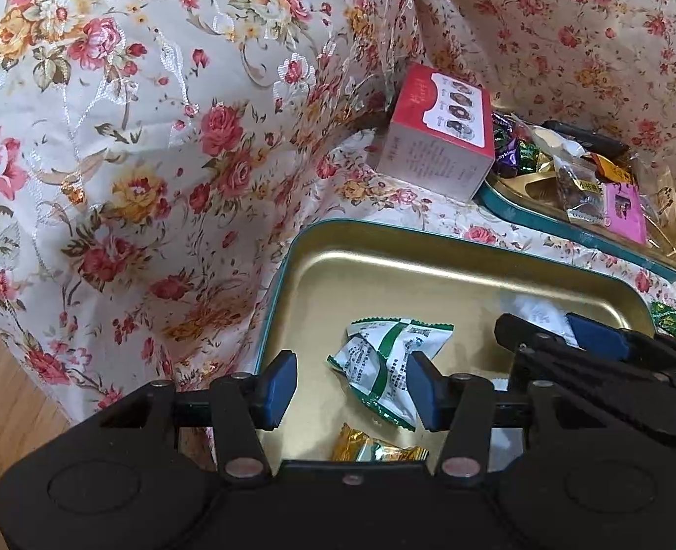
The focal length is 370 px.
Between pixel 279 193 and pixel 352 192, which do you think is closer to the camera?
pixel 279 193

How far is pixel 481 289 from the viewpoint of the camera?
10.57 inches

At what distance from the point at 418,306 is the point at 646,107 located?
409mm

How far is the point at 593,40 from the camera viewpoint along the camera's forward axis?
0.272 metres

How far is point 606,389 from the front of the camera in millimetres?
94

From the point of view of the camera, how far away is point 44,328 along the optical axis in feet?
0.371

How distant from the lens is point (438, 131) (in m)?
0.290

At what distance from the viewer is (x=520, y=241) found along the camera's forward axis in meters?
0.306

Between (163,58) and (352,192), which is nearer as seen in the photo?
(163,58)

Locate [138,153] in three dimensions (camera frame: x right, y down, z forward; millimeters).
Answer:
(-80, -48, 126)

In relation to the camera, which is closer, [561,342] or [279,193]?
[561,342]

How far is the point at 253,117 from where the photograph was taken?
173mm

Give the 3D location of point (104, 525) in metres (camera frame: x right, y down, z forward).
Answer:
(-0.037, 0.039, 0.039)

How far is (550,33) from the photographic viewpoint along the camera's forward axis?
0.295 metres

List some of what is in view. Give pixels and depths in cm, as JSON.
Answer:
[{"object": "red-and-white box", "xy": [439, 134], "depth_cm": 28.9}, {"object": "gold-wrapped snack", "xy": [375, 448], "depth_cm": 17.5}, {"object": "green-and-white packet", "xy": [390, 371], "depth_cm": 18.7}]

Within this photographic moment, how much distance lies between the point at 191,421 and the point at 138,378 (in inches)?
4.08

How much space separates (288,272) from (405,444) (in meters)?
0.128

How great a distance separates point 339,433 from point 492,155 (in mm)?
253
